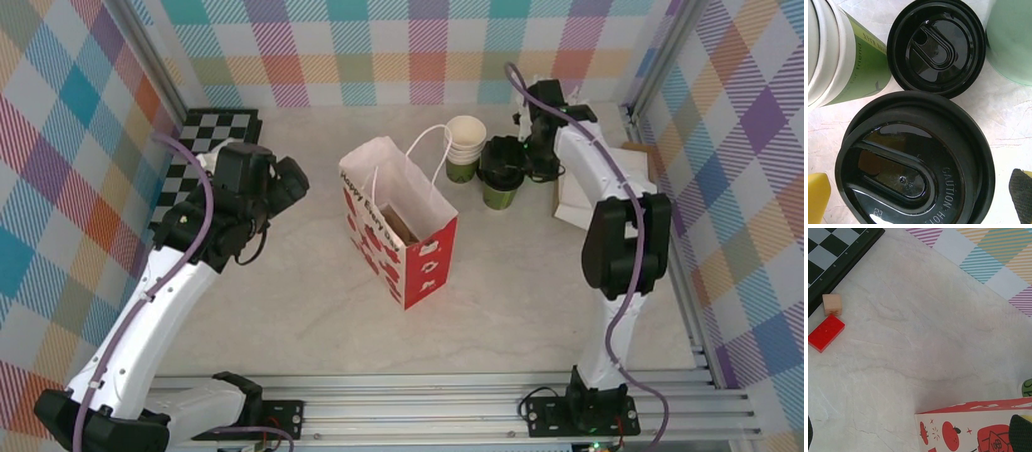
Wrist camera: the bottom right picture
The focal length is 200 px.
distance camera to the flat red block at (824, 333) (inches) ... 13.6
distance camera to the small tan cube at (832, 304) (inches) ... 13.9
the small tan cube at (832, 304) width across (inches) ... 1.2
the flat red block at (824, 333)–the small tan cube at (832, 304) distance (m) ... 0.053
